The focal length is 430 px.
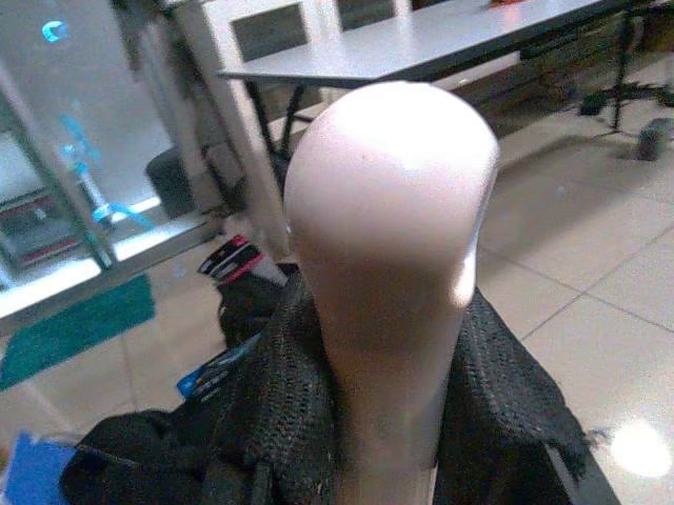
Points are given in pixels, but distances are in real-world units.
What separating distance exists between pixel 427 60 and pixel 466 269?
1.769ft

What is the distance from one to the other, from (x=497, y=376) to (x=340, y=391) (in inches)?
0.90

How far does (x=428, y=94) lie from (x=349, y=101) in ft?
0.039

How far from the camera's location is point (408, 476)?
0.075 metres

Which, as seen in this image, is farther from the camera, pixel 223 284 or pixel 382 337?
pixel 223 284

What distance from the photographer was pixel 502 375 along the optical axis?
0.060 m

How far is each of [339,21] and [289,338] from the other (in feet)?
4.598

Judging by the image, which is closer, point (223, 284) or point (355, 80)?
point (355, 80)

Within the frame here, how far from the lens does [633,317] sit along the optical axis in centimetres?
92.0

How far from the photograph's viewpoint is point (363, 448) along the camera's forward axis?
70 mm

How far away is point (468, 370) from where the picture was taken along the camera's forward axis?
0.062 metres

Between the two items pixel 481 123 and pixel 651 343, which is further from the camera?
pixel 651 343

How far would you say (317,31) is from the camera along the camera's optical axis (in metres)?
1.248

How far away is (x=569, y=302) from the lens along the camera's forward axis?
995 millimetres

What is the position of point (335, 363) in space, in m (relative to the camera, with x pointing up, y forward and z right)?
(-0.016, 0.063, -0.001)

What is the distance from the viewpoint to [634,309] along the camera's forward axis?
93.5 centimetres

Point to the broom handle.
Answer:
(390,210)

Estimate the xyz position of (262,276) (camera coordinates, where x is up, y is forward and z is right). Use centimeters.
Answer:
(-4.8, 90.2, -16.4)
